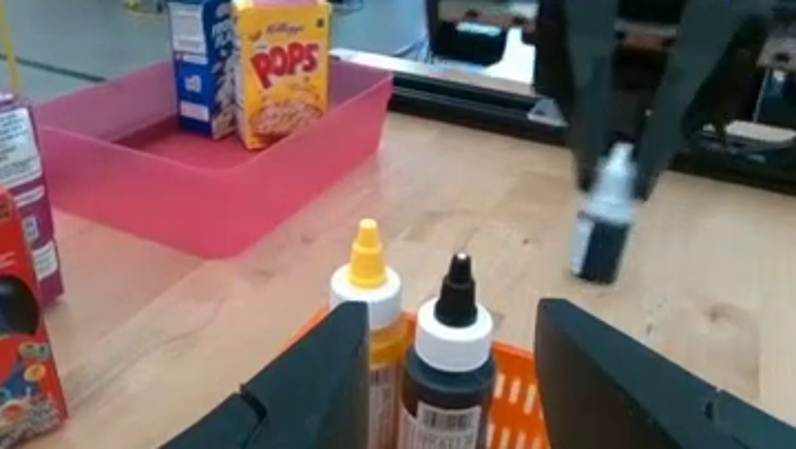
compared to the yellow-capped bottle at x=363, y=279, the dark white-tipped bottle at x=609, y=206 is more to the right in this shot.
In image terms, the vertical direction the dark white-tipped bottle at x=609, y=206 must move to reach the yellow-capped bottle at x=363, y=279 is down.
